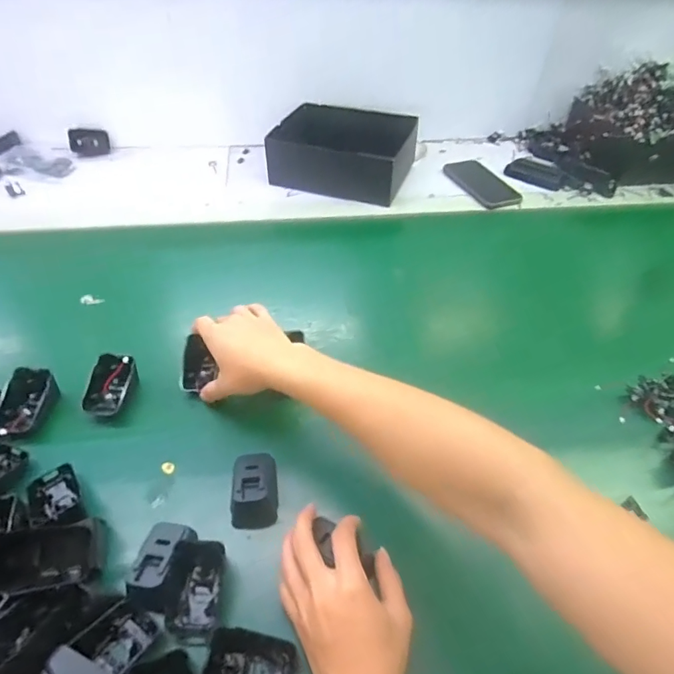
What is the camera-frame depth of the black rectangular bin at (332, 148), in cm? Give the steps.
Edge pixels: (264, 143), (413, 162)
True size parallel to the image plane: about 27.8 cm
Size in the image = sqrt((413 - 264)^2 + (162 - 143)^2) = 150 px
Focal length: about 480 px
Distance from the camera = focal length * true size / size in the image = 480 * 27.8 / 150 = 89.0 cm
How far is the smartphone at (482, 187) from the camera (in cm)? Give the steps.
Edge pixels: (443, 167), (521, 201)
True size parallel to the image plane: about 15.7 cm
Size in the image = sqrt((521 - 443)^2 + (201 - 167)^2) = 85 px
Distance from the camera = focal length * true size / size in the image = 480 * 15.7 / 85 = 88.7 cm
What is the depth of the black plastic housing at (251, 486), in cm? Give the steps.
Edge pixels: (254, 453), (254, 530)
True size parallel to the image plane: about 7.2 cm
Size in the image = 530 - 453 = 77 px
Distance from the camera = focal length * true size / size in the image = 480 * 7.2 / 77 = 44.9 cm
